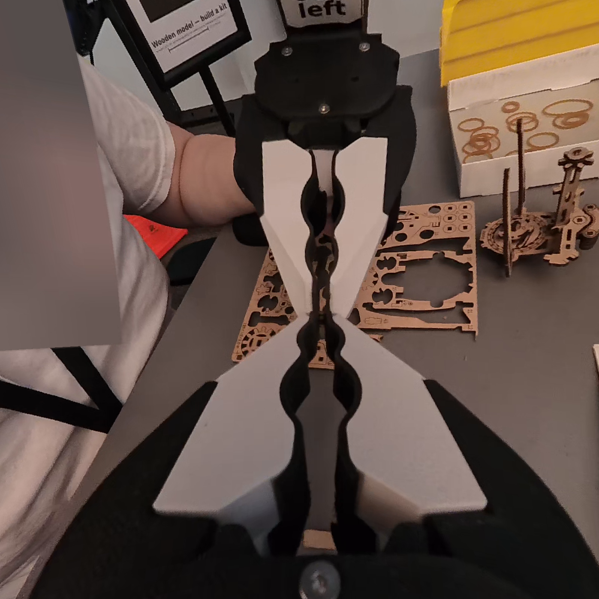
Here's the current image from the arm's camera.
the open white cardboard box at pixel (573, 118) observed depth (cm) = 35.6
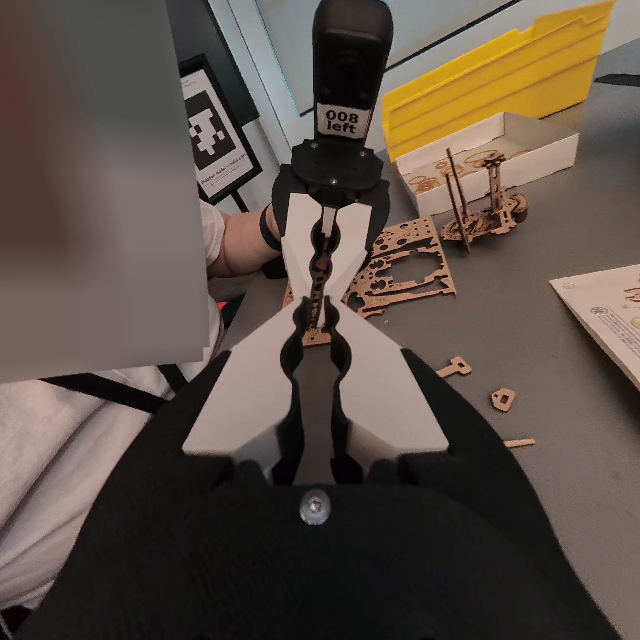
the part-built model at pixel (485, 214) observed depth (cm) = 27.7
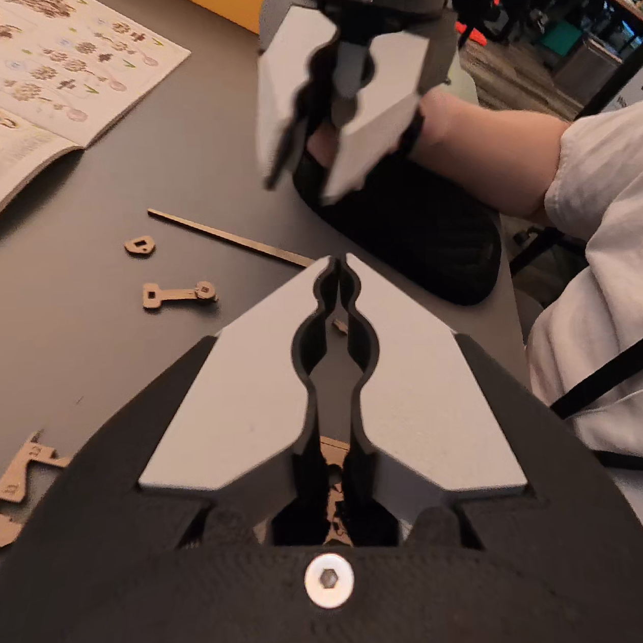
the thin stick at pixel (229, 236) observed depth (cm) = 24.9
